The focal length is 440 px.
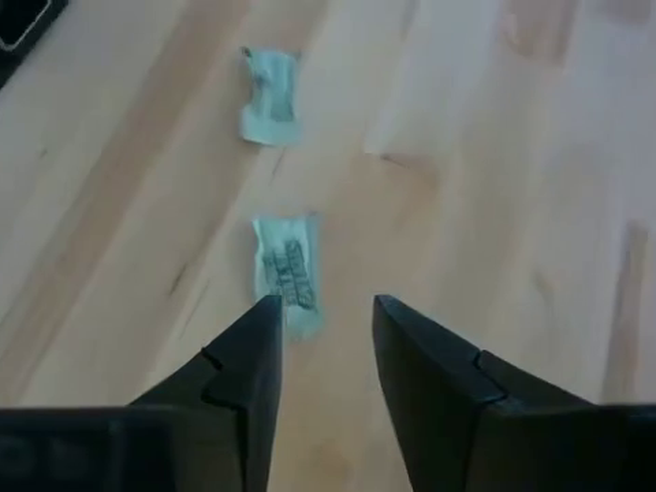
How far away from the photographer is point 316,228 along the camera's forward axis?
20.4 centimetres

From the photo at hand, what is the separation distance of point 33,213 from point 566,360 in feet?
0.81

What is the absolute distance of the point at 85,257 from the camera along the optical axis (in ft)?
0.63

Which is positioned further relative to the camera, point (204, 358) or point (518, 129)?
point (518, 129)

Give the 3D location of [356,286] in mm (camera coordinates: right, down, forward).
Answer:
(12, 18, 198)

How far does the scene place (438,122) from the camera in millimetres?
233

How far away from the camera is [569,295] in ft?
0.68

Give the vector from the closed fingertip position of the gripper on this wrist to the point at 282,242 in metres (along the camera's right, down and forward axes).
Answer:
(-0.023, -0.019, 0.087)

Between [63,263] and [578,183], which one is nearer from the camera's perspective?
[63,263]

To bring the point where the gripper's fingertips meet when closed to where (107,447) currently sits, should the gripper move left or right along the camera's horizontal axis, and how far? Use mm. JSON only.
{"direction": "left", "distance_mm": 20}

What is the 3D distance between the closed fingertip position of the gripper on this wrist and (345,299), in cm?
8.6

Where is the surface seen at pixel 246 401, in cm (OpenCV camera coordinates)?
(-1.2, 2.2, 6.3)

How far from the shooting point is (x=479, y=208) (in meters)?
0.22

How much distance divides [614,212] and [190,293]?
20.3 cm

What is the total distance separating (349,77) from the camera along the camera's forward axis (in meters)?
0.24

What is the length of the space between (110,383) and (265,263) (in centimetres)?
8.0

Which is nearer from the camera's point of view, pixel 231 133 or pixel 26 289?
pixel 26 289

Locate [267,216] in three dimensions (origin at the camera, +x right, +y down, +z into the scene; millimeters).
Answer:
(-29, -14, 206)

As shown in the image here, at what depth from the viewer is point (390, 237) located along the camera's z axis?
20.8cm

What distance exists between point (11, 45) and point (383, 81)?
192 mm

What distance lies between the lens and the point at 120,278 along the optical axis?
190 mm

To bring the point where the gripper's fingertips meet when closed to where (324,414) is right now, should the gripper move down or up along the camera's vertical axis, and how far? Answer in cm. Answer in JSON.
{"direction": "down", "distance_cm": 5.0}

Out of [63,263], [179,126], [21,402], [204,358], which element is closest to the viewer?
[204,358]

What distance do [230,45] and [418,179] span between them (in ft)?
0.41

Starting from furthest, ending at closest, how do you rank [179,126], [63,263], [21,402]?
[179,126] > [63,263] > [21,402]

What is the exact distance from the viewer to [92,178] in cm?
20.5

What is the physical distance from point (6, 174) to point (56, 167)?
0.079 feet
